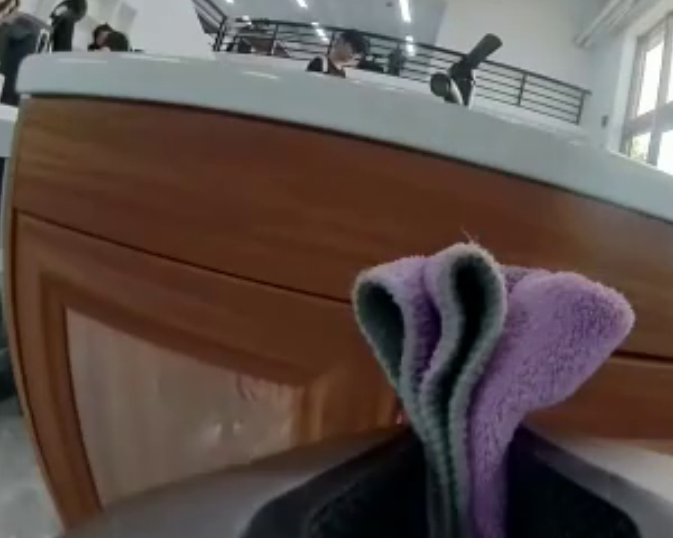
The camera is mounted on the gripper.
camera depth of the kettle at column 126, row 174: Not in view
